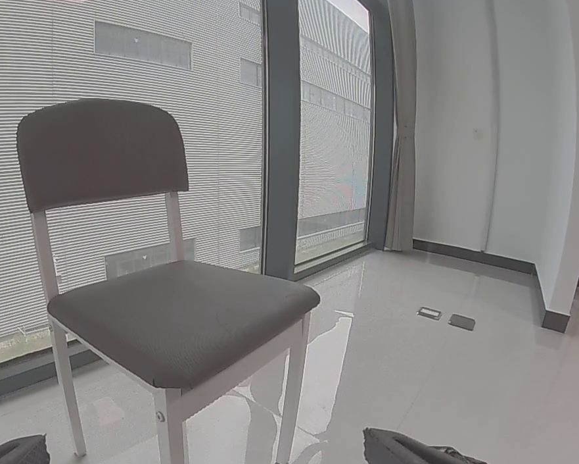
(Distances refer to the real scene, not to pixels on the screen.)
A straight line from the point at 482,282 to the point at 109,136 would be 2479 millimetres long.
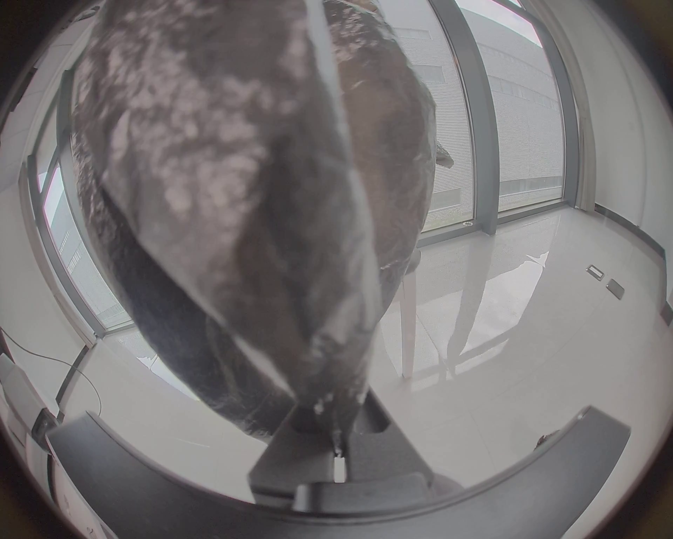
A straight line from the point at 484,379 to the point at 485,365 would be 49 millimetres long.
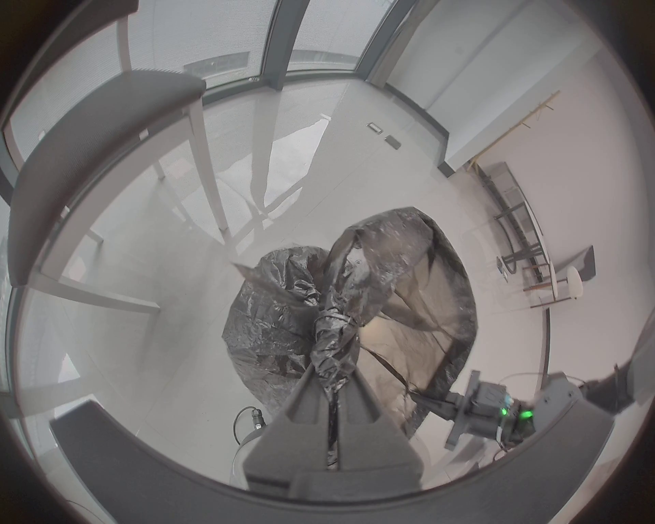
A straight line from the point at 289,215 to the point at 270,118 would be 631 millimetres long.
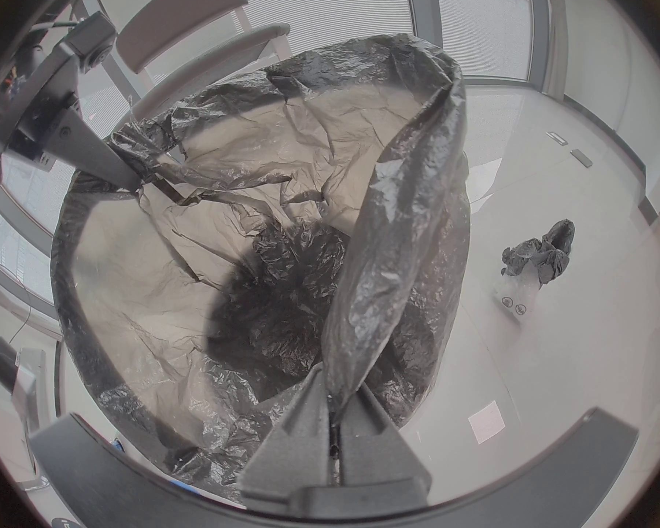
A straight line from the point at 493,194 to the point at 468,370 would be 475 millimetres long.
